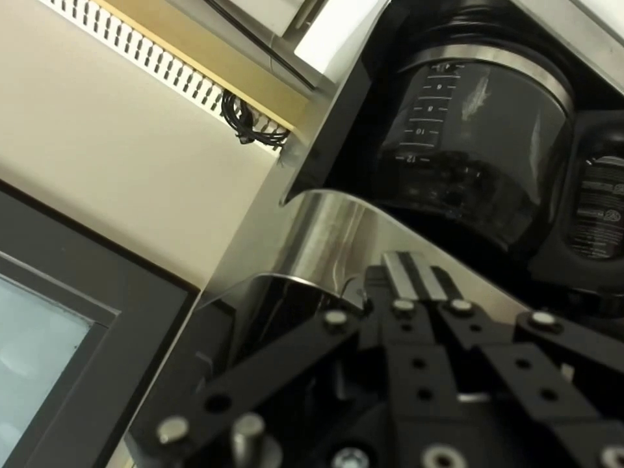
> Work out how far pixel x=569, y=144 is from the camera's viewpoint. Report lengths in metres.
The camera depth at pixel x=569, y=144 is 0.297 m.
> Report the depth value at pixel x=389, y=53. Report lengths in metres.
Measured from the camera, pixel x=389, y=53 is 0.331 m away.
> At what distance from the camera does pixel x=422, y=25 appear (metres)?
Looking through the camera, pixel x=422, y=25 is about 0.323 m away.
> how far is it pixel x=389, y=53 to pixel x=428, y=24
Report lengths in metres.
Measured point to point, pixel x=389, y=53 and pixel x=428, y=24 are 0.031 m apart.
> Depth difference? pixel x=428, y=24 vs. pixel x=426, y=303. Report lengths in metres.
From the camera, pixel x=428, y=24 is more distant than pixel x=426, y=303 by 0.184 m.
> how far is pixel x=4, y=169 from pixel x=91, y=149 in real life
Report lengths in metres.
Pixel x=91, y=149 and pixel x=4, y=169 are 0.086 m apart.
